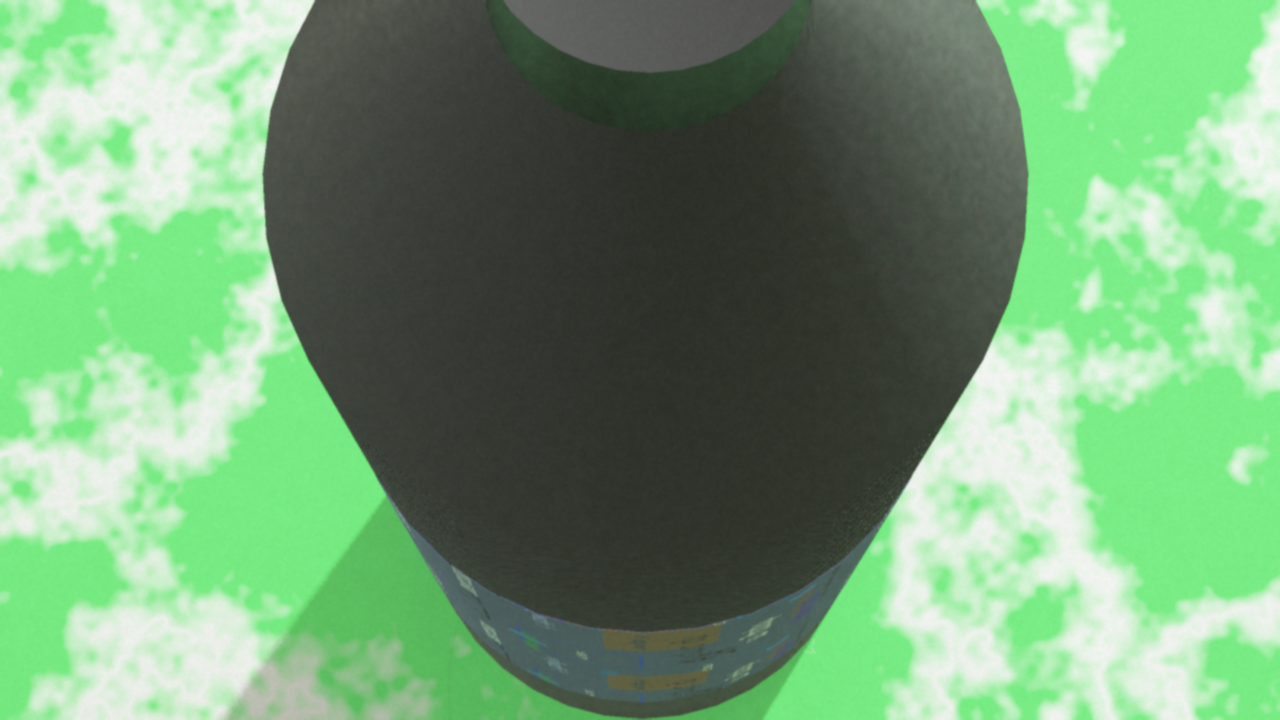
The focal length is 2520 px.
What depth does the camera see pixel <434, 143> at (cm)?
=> 24.8
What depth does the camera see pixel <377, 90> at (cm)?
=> 25.9
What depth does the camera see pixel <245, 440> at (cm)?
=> 51.9
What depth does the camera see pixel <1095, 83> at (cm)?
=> 53.6
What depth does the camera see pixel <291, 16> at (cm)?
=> 53.9
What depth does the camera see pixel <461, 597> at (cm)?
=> 40.4
